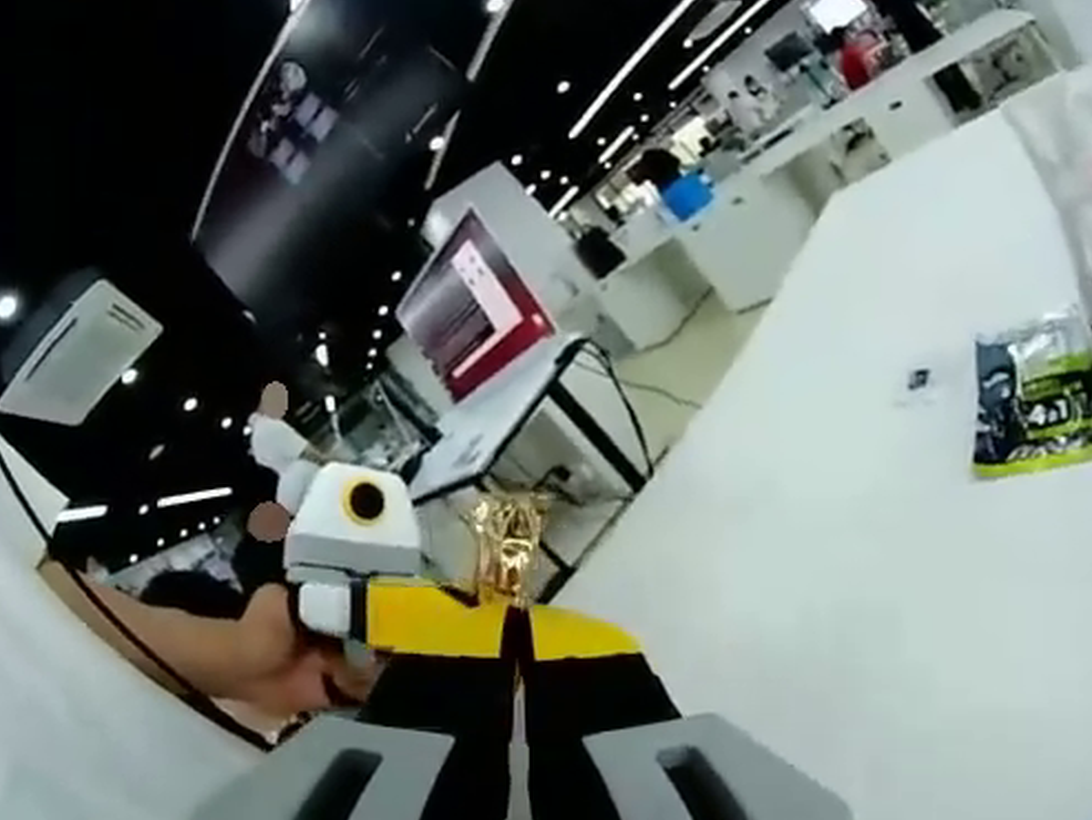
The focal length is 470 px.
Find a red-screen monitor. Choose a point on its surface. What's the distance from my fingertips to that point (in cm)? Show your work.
Where the fingertips would meet: pixel (555, 592), depth ≈ 12.8 cm
Red-screen monitor: pixel (470, 311), depth ≈ 73.9 cm
Ahead = object depth − fingertip depth = 73.9 − 12.8 = 61.1 cm
Right of the fingertips ≈ -8.4 cm
Down from the fingertips ≈ -19.9 cm
Straight-line distance = √(ahead² + right² + down²) = √(61.1² + (-8.4)² + (-19.9)²) = 64.8 cm
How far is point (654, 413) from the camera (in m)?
2.755
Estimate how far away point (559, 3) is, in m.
2.845
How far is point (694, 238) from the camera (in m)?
2.808
